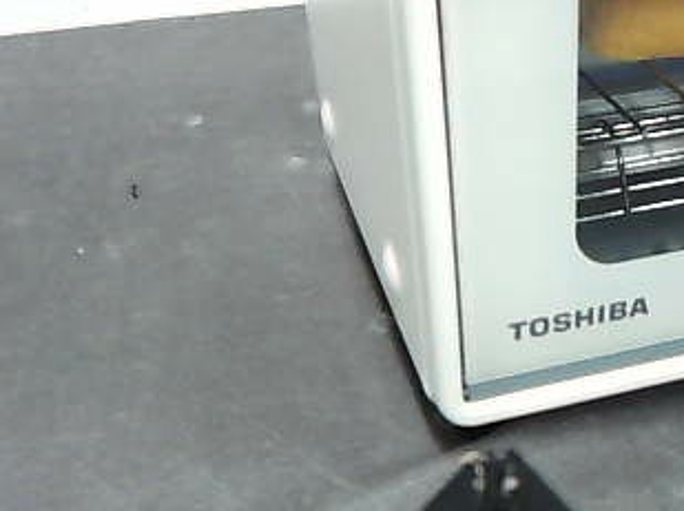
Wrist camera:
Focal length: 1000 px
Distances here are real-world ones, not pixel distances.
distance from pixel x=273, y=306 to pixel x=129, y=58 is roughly 31.9 centimeters
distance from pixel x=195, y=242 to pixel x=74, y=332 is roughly 7.2 centimeters
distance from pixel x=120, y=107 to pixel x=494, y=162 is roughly 38.5 centimeters
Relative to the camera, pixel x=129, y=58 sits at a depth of 66.0 centimeters.
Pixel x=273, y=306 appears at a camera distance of 39.4 centimeters.
